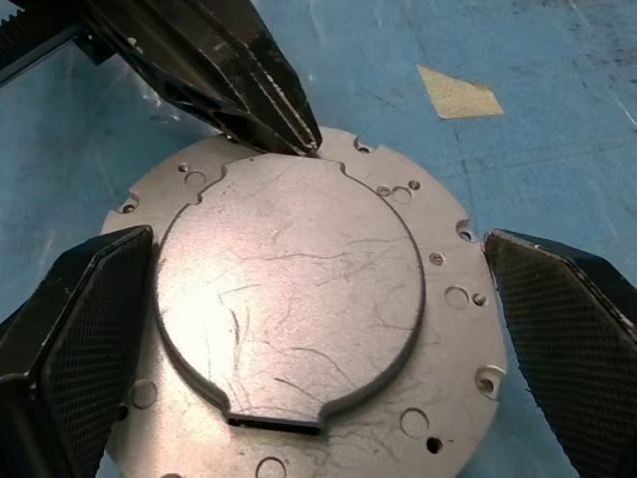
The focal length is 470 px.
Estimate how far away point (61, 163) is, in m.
0.168
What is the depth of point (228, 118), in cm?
11.6
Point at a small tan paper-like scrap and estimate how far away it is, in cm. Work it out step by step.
Position in the image: (458, 98)
Opposite edges: (427, 90), (502, 114)
Size in the image = √((502 - 427)² + (114 - 90)²) = 79 px
Actual size ≈ 2.9 cm
Depth = focal length · actual size / size in the image = 470 · 2.9 / 79 = 17.3 cm
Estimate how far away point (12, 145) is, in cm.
17.2
